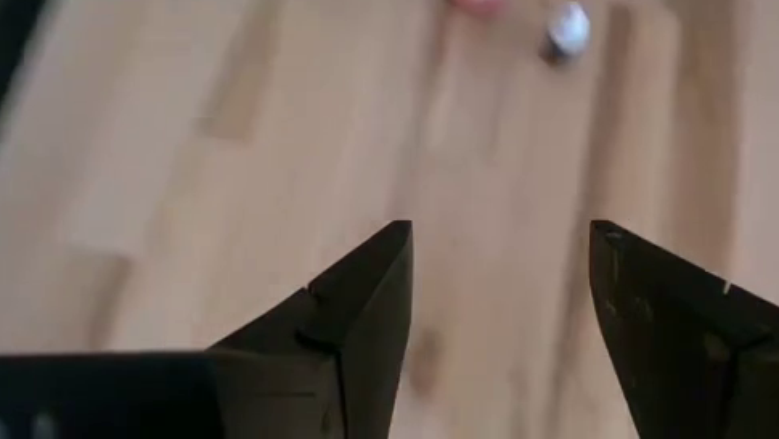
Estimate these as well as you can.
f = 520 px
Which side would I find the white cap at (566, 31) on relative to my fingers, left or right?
right
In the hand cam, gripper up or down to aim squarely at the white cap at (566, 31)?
up
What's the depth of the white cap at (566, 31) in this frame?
0.263 m
